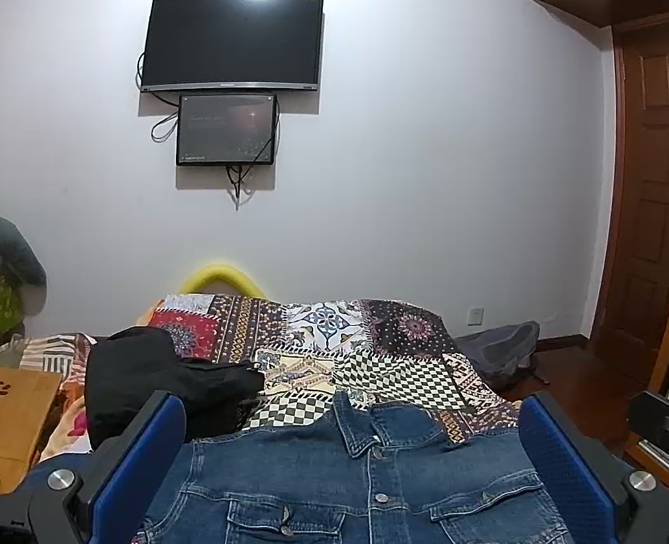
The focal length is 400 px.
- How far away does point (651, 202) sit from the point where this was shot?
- 5.1 feet.
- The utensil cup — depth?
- Not in the image.
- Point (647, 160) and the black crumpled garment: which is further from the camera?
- Point (647, 160).
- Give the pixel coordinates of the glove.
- Glove not found.
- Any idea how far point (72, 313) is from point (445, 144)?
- 6.1 feet.
